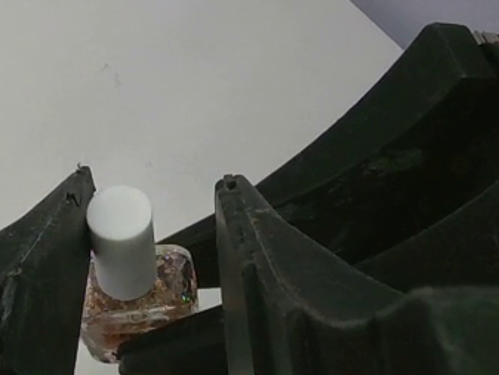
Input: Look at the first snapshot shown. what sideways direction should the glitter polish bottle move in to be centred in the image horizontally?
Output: right
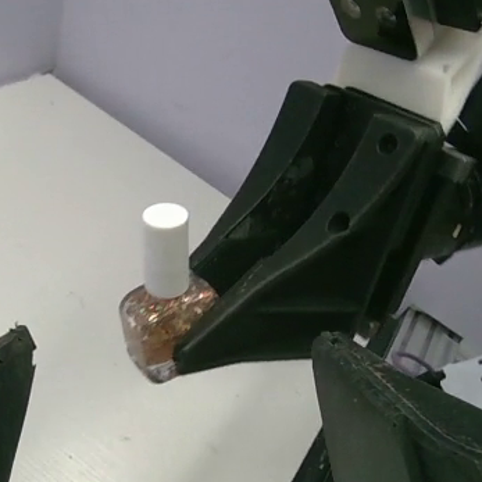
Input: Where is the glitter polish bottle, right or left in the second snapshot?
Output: left
